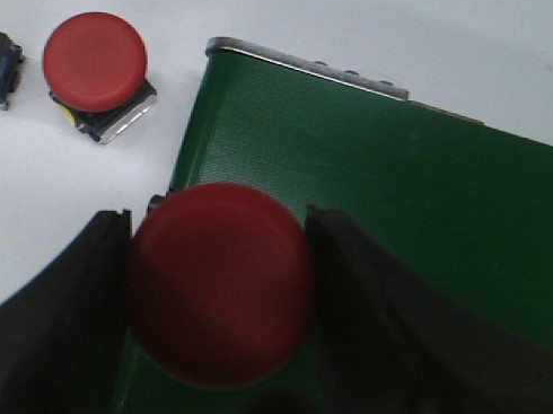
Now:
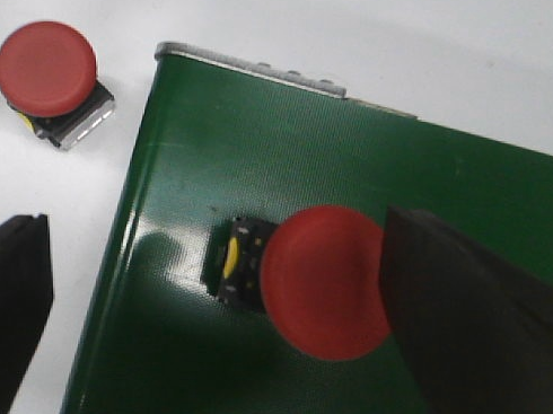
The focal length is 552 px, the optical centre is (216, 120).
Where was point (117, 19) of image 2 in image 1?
[161, 11]
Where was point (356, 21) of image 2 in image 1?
[408, 20]
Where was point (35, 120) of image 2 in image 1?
[78, 113]
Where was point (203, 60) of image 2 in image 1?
[257, 56]
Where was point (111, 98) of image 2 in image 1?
[153, 92]
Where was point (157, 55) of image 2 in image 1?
[208, 51]
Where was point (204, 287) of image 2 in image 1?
hidden
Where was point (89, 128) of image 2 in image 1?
[129, 122]
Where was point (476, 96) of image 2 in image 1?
[534, 102]
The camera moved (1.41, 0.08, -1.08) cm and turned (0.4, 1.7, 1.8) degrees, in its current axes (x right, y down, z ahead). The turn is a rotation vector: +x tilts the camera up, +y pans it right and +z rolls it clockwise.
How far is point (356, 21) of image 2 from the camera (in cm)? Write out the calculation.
Match in image 1: (408, 20)
Lens distortion: small
With the camera's turn undone = (408, 20) rotated by (-0.4, -1.7, -1.8) degrees = (386, 19)
Shift in x = 386 - 356 = 30 px
Pixels from centre = 386 - 216 = 170 px
Depth = (focal length * move right - pixels from centre * move ahead) / shift = (552 * 1.41 - 170 * (-1.08)) / 30 = (778.32 - (-183.6)) / 30 = 961.92 / 30 = 32.1 cm
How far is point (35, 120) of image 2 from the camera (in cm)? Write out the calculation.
Match in image 1: (78, 113)
Lens distortion: small
With the camera's turn undone = (78, 113) rotated by (-0.4, -1.7, -1.8) degrees = (60, 121)
Shift in x = 60 - 35 = 25 px
Pixels from centre = 60 - 216 = -156 px
Depth = (focal length * move right - pixels from centre * move ahead) / shift = (552 * 1.41 - (-156) * (-1.08)) / 25 = (778.32 - 168.48) / 25 = 609.84 / 25 = 24.4 cm
